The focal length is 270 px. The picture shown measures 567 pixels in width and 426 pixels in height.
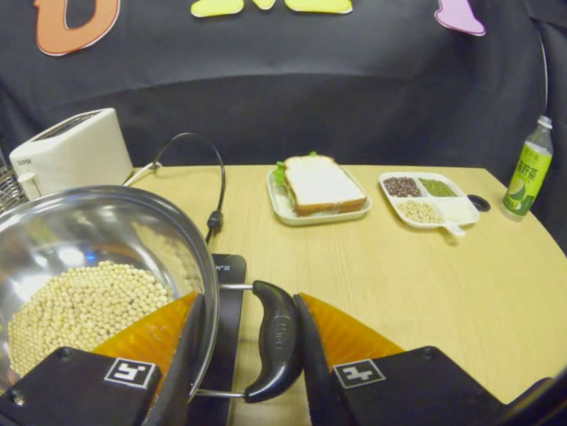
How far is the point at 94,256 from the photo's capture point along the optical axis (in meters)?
0.202

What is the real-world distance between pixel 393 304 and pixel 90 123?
0.493m

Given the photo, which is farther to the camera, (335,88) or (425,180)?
(335,88)

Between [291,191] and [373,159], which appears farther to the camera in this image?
[373,159]

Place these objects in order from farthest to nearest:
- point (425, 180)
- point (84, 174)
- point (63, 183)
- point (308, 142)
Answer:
point (308, 142)
point (425, 180)
point (84, 174)
point (63, 183)

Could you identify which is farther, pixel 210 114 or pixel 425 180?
pixel 210 114

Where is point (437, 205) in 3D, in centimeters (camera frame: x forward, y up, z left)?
(38.1, 0.8, -25.2)

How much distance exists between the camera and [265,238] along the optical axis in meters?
0.343

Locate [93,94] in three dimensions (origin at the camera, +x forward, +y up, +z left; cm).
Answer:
(44.3, 31.4, 43.7)

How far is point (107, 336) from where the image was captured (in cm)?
14.9

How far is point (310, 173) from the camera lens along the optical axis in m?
0.413

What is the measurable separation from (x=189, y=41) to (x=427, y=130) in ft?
2.051

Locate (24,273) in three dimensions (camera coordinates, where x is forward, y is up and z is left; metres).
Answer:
(0.161, -0.078, 0.251)

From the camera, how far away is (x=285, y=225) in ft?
1.198

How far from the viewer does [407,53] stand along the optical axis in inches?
18.52

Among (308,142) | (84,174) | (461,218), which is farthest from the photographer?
(308,142)

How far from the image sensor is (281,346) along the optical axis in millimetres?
101

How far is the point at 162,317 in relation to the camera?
0.109 meters

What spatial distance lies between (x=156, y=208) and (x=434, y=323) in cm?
30.0

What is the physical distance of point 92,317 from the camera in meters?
0.158

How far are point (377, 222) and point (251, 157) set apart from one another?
0.367m

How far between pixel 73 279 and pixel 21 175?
0.698 feet

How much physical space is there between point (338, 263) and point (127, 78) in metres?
0.595
